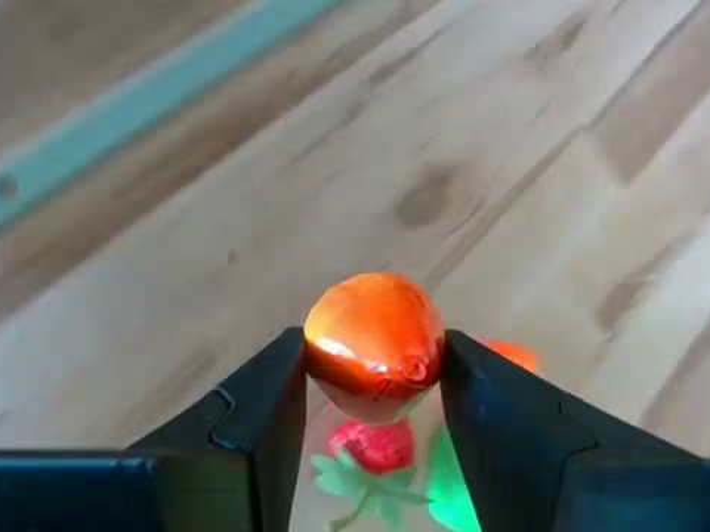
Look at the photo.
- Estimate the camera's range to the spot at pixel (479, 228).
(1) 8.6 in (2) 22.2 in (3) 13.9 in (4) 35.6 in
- 1
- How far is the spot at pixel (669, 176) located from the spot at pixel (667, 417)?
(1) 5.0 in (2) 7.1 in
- 1
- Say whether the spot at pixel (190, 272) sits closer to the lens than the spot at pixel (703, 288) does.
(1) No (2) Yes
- 2
